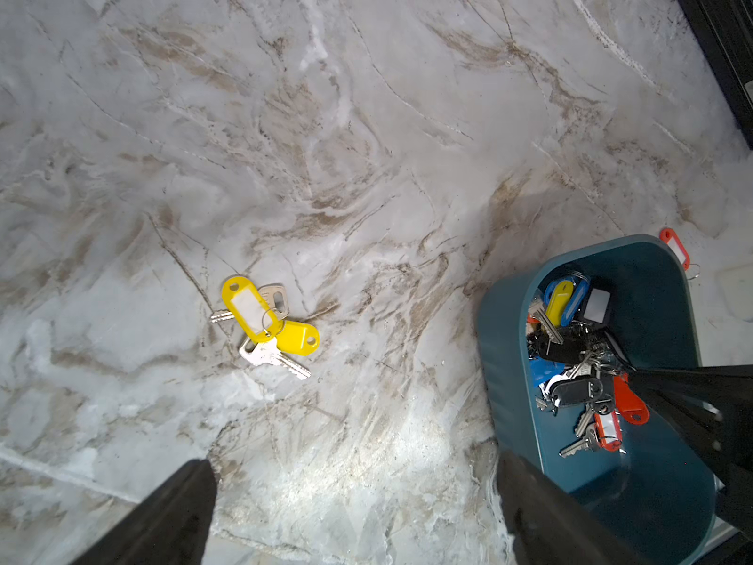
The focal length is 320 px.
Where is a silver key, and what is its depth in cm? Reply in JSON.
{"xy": [266, 354], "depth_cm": 22.6}
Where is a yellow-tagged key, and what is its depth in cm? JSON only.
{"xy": [256, 316], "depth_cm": 21.6}
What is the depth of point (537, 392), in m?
0.286
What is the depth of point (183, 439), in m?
0.213
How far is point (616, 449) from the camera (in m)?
0.304
